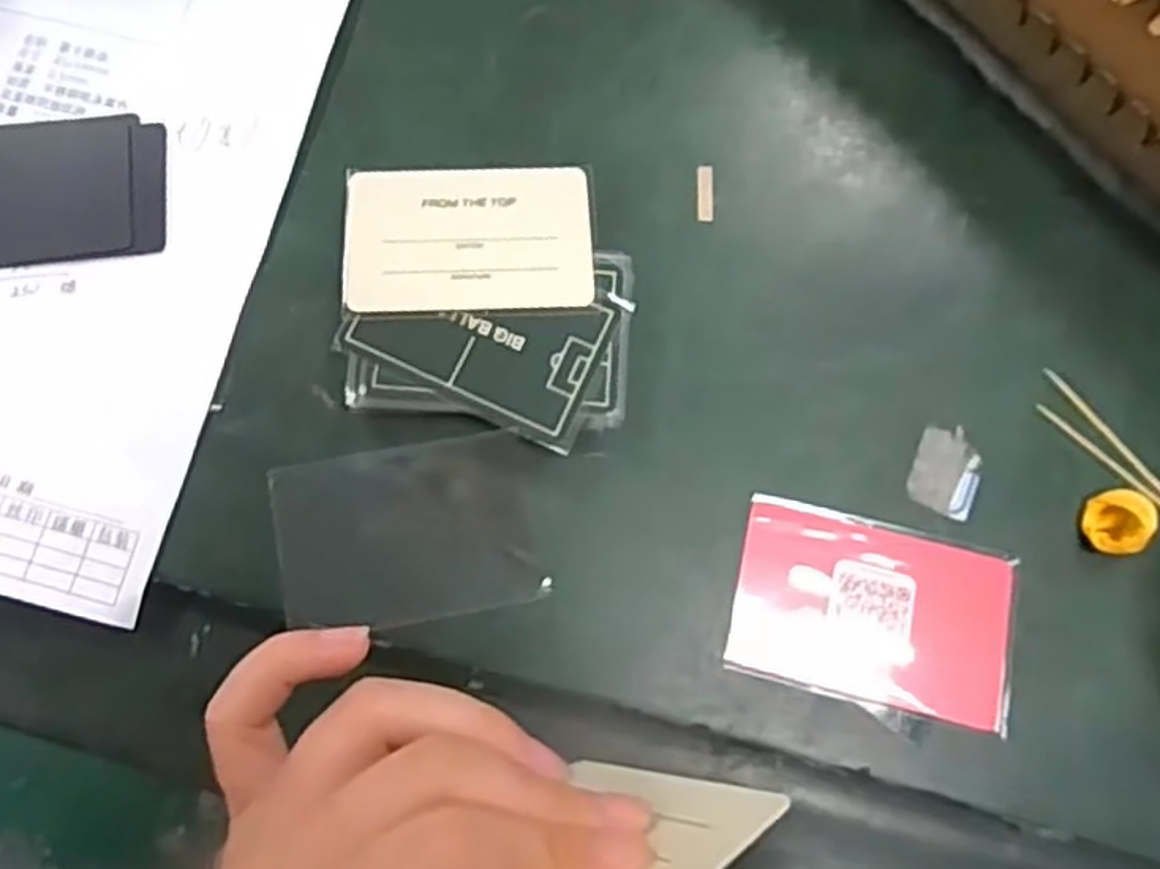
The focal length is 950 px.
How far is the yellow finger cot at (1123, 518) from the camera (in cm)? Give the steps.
Opposite edges: (1077, 523), (1159, 523)
Real size ≈ 2.7 cm
Size in pixels = 1159 − 1077 = 82 px
Depth = focal length × real size / size in pixels = 950 × 2.7 / 82 = 31.3 cm
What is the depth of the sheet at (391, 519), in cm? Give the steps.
Opposite edges: (276, 556), (531, 514)
Real size ≈ 8.6 cm
Size in pixels = √((531 − 276)² + (556 − 514)²) = 258 px
Depth = focal length × real size / size in pixels = 950 × 8.6 / 258 = 31.7 cm
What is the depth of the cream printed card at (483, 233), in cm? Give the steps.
Opposite edges: (343, 246), (593, 240)
Real size ≈ 8.7 cm
Size in pixels = √((593 − 343)² + (246 − 240)²) = 250 px
Depth = focal length × real size / size in pixels = 950 × 8.7 / 250 = 33.1 cm
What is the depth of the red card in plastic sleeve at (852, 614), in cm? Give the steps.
Opposite edges: (736, 579), (1010, 648)
Real size ≈ 9.2 cm
Size in pixels = √((1010 − 736)² + (648 − 579)²) = 283 px
Depth = focal length × real size / size in pixels = 950 × 9.2 / 283 = 30.9 cm
